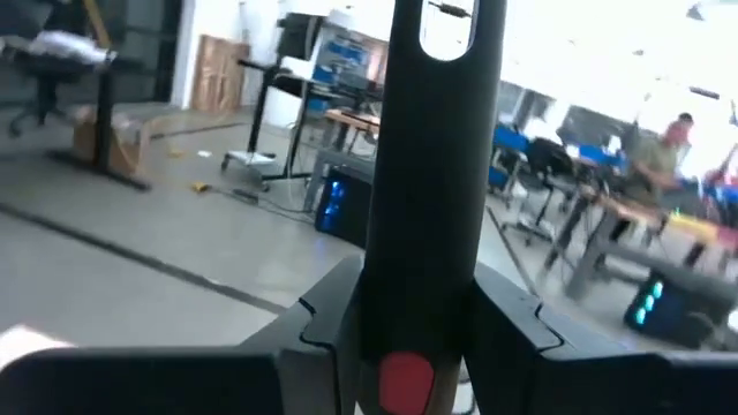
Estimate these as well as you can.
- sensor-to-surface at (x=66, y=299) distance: 4.9 feet.
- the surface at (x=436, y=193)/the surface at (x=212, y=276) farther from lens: The surface at (x=212, y=276).
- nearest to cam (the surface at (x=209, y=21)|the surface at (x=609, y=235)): The surface at (x=609, y=235).
